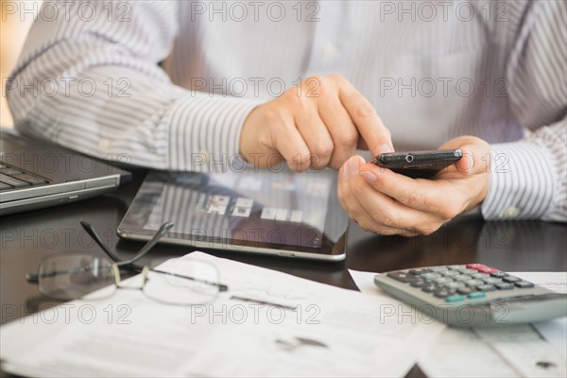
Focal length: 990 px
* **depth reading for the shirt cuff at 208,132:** 97.7cm
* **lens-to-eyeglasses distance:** 66.0cm
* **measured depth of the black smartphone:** 76.1cm
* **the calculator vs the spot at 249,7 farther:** the spot at 249,7
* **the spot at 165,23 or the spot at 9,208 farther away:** the spot at 165,23
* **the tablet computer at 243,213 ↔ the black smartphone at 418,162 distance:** 15.9cm
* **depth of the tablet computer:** 83.1cm
